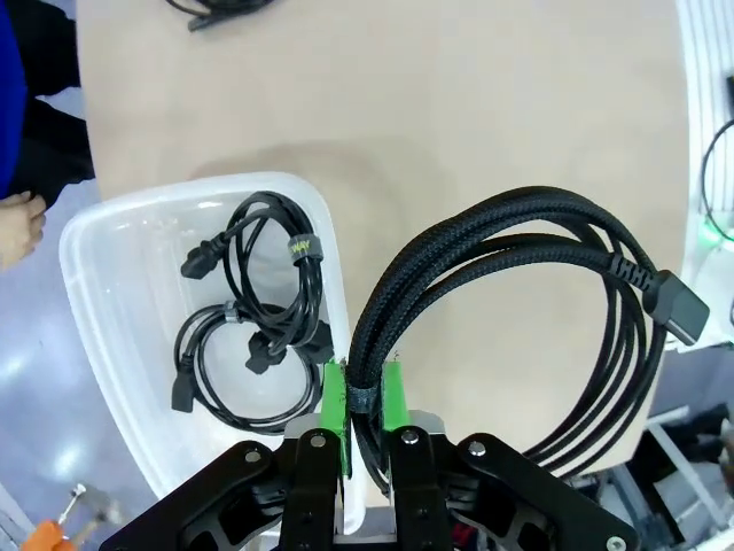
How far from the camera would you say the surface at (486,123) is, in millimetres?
326 millimetres

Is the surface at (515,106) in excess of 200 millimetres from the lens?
yes

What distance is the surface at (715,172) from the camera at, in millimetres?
463 millimetres

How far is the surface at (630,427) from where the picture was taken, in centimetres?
45.1 centimetres

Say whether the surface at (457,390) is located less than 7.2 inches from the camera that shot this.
no

